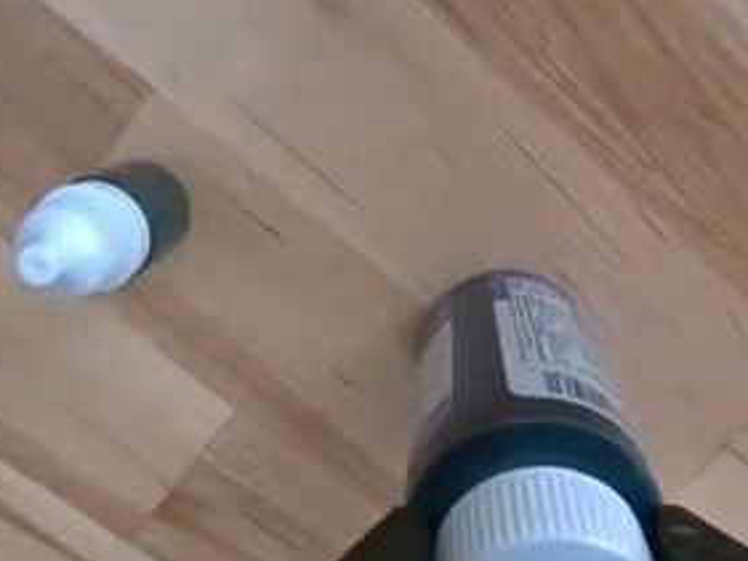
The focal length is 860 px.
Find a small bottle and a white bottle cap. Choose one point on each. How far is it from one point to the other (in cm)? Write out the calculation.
Small bottle: at (110, 219), depth ≈ 13.6 cm
White bottle cap: at (541, 527), depth ≈ 9.1 cm
Offset across the image ≈ 7.6 cm
Depth offset = 13.6 - 9.1 = 4.5 cm
Total distance = √(offset across the image² + depth offset²) = √(7.6² + 4.5²) = 8.8 cm
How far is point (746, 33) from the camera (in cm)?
16.0
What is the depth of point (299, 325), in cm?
17.9
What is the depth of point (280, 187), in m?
0.168
